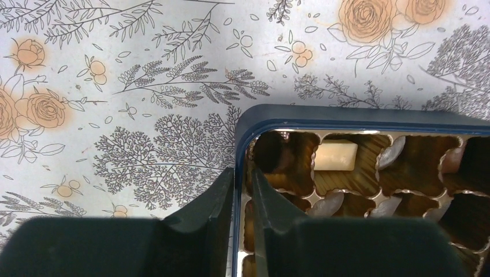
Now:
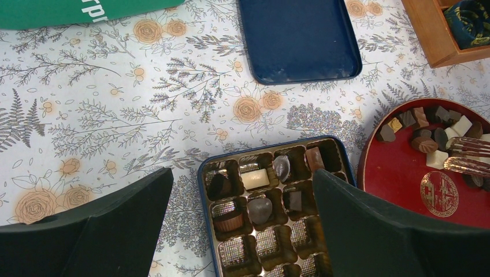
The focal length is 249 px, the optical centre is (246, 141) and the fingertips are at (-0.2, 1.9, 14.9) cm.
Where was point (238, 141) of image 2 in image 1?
[327, 76]
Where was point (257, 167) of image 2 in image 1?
[346, 138]
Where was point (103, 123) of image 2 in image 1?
out of view
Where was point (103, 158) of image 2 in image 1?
[84, 53]
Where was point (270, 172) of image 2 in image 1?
[362, 155]
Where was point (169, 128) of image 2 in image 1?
[206, 18]
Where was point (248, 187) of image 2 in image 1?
[319, 167]
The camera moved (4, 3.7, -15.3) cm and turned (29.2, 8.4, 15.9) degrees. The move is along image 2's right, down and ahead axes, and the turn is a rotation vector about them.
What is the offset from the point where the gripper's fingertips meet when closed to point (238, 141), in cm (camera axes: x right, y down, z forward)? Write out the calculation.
Same point in image 1: (327, 76)
Lens distortion: small
Without the rotation = (327, 76) rotated by (-29.2, -8.4, -15.9) degrees = (285, 190)
Parallax in y = 190 - 141 = 49 px
Pixels from centre = 190 - 141 = 49 px
Depth = (focal length * move down - pixels from centre * move ahead) / parallax = (249 * 3.7 - 49 * (-15.3)) / 49 = (921.3 - (-749.7)) / 49 = 1671 / 49 = 34.1 cm
Right of the camera = (x - centre x) * depth / focal length = (238 - 246) * 34.1 / 249 = -1.1 cm
Down from the camera = (y - centre y) * depth / focal length = (141 - 141) * 34.1 / 249 = 0.0 cm
From the fingertips = (right, down, depth) - fingertips = (-1.1, 0.0, 34.1) - (-0.2, 1.9, 14.9) = (-0.9, -1.9, 19.2) cm
Is that point where the fingertips would close? no
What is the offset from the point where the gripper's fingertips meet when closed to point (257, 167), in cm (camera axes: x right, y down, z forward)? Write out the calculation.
Same point in image 1: (346, 138)
Lens distortion: small
Without the rotation = (346, 138) rotated by (-29.2, -8.4, -15.9) degrees = (327, 245)
Parallax in y = 245 - 167 = 78 px
Pixels from centre = 245 - 141 = 104 px
Depth = (focal length * move down - pixels from centre * move ahead) / parallax = (249 * 3.7 - 104 * (-15.3)) / 78 = (921.3 - (-1591.2)) / 78 = 2512.5 / 78 = 32.2 cm
Right of the camera = (x - centre x) * depth / focal length = (257 - 246) * 32.2 / 249 = 1.4 cm
Down from the camera = (y - centre y) * depth / focal length = (167 - 141) * 32.2 / 249 = 3.4 cm
From the fingertips = (right, down, depth) - fingertips = (1.4, 3.4, 32.2) - (-0.2, 1.9, 14.9) = (1.6, 1.5, 17.3) cm
Is that point where the fingertips would close? no
